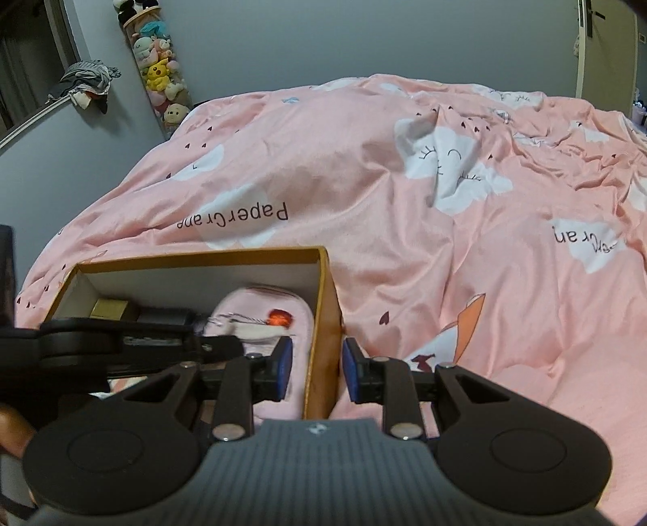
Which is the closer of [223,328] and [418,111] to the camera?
[223,328]

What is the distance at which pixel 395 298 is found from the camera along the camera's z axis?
0.920ft

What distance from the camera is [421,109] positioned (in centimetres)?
42.3

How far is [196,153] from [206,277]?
0.456 m

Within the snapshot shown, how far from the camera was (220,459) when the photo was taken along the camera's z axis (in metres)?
0.045

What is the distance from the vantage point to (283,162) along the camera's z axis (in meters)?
0.373

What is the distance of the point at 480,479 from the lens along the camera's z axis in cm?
3.8

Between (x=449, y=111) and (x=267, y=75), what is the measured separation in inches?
60.65

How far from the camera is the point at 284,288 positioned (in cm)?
25.3

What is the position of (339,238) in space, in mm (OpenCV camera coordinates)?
(23, -37, 331)

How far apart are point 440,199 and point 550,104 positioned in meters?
0.678

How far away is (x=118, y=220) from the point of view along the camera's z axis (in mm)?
421

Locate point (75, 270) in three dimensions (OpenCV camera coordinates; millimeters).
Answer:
(-280, -2, 267)

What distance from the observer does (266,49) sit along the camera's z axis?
1.419 meters

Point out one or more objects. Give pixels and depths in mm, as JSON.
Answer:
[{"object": "box", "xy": [202, 257], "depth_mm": 235}, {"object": "pink duvet", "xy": [404, 202], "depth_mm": 341}]

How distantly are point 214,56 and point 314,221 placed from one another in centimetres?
180.3

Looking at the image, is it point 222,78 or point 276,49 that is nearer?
point 276,49

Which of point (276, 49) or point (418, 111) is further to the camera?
point (276, 49)
